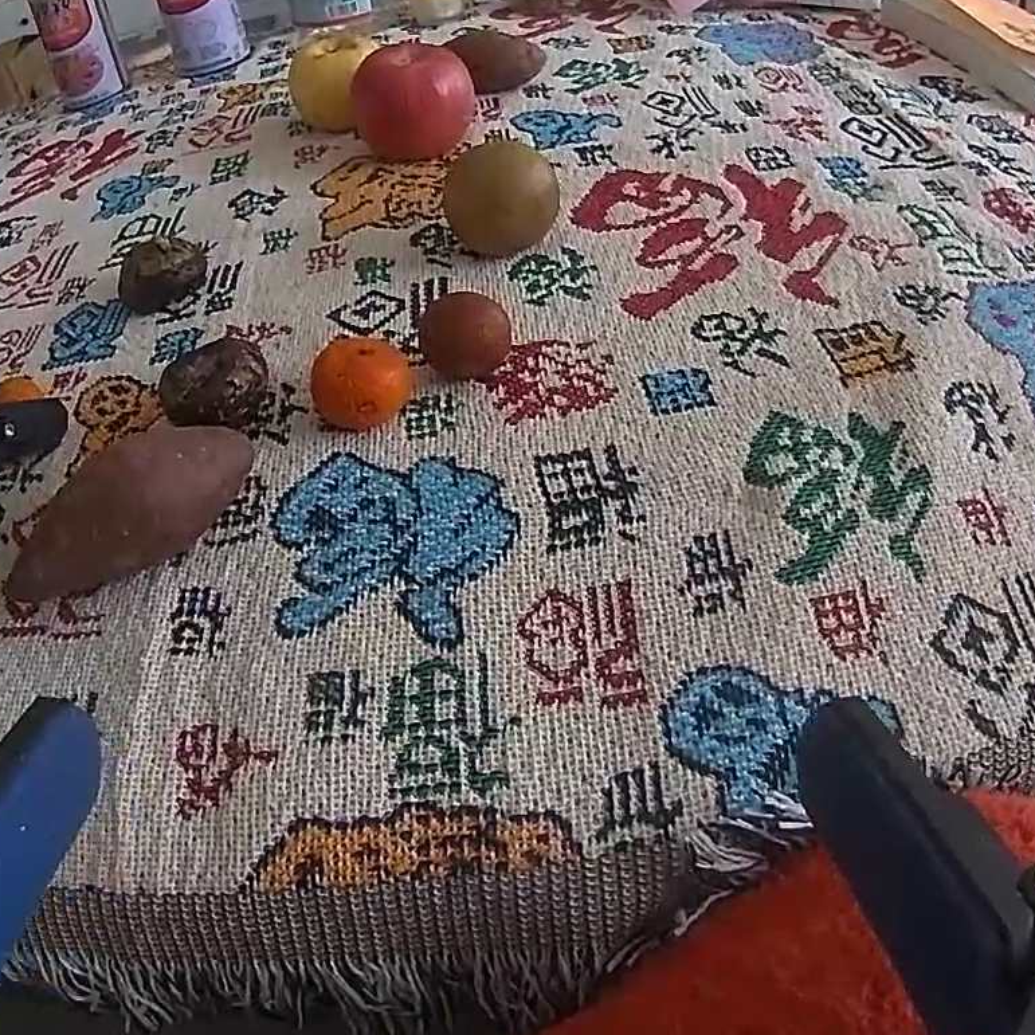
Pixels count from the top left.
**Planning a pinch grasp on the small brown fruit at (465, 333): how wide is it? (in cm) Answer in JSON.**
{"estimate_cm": 3.2}

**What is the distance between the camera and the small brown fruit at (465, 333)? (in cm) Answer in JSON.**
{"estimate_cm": 27.2}

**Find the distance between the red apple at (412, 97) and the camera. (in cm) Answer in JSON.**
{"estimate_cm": 38.7}

